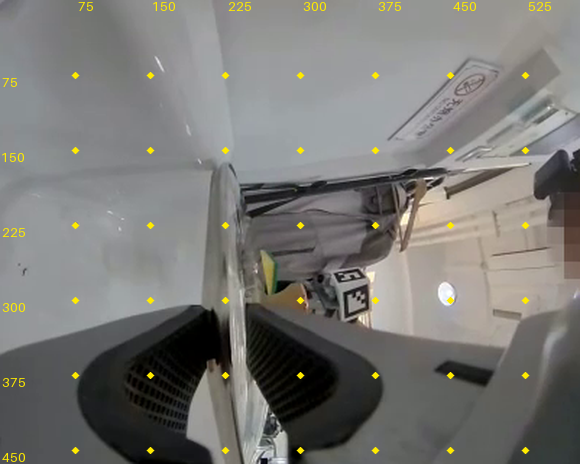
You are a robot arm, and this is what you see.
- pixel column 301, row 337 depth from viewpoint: 0.081 meters
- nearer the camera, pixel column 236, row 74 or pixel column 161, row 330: pixel column 161, row 330
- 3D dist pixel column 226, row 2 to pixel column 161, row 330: 0.220 meters
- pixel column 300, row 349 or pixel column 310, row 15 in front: pixel column 300, row 349
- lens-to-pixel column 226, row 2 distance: 0.107 meters
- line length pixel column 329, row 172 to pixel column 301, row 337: 0.520 meters
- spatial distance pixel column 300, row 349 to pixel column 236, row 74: 0.244 meters
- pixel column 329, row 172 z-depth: 0.557 meters
